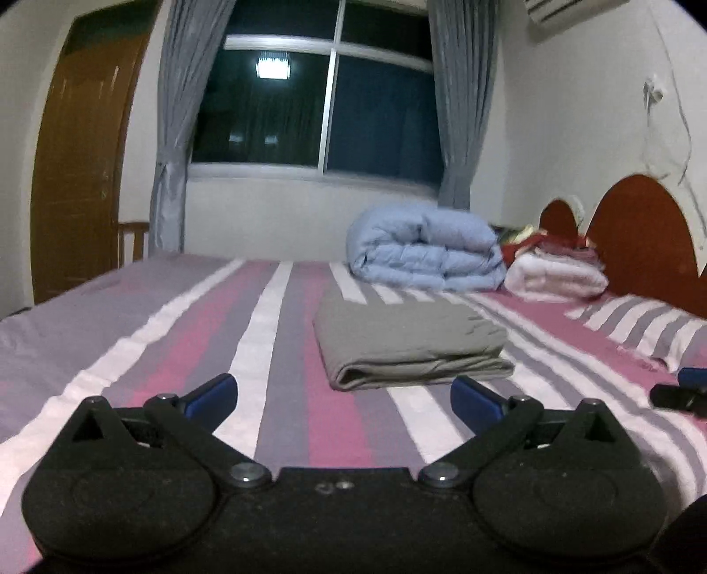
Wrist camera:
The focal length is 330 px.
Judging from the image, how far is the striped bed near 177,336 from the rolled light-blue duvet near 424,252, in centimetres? Straight-line distance, the striped bed near 177,336 to the rolled light-blue duvet near 424,252: 79 cm.
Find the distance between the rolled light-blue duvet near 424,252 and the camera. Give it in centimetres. The rolled light-blue duvet near 424,252 appears at a camera distance of 103 cm.
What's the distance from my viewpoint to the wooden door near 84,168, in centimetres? The wooden door near 84,168 sits 140 cm from the camera.
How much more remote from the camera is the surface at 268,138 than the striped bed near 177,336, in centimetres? The front-to-back separation from the striped bed near 177,336 back to the surface at 268,138 is 122 cm.
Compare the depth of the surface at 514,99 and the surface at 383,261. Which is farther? Comparing the surface at 383,261 and the surface at 514,99, the more distant object is the surface at 514,99.
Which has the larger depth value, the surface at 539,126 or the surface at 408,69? Between the surface at 539,126 and the surface at 408,69, the more distant from the lens is the surface at 408,69.
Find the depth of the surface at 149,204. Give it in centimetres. Measured from the camera, the surface at 149,204 is 157 cm away.
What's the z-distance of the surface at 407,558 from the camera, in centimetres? From the lens, the surface at 407,558 is about 4 cm away.
